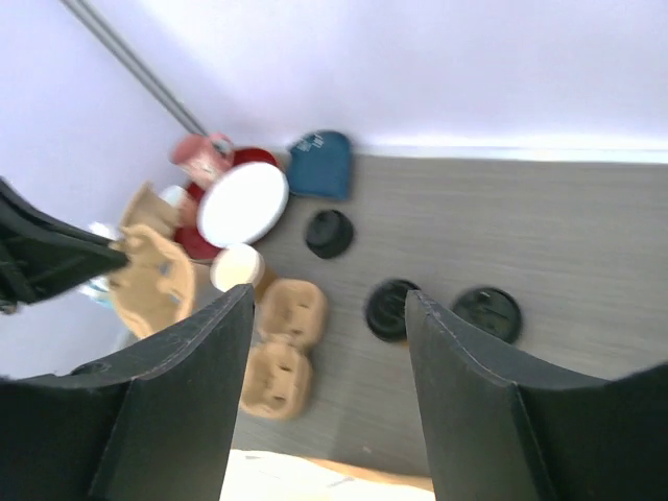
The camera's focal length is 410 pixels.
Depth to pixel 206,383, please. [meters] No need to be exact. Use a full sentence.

Relative to the camera, pixel 206,383 sits at a depth of 0.10 m.

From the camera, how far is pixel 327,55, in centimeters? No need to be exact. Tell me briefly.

Pixel 327,55 lies at roughly 69 cm from the camera.

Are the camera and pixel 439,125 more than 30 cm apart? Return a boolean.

True

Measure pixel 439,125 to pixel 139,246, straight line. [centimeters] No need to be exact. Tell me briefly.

Straight-line distance, pixel 439,125 to pixel 139,246: 57 cm.

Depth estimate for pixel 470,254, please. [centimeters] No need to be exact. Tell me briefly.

Pixel 470,254 has a depth from the camera of 65 cm.

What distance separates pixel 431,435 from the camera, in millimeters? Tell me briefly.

Pixel 431,435 has a depth from the camera of 110 mm.

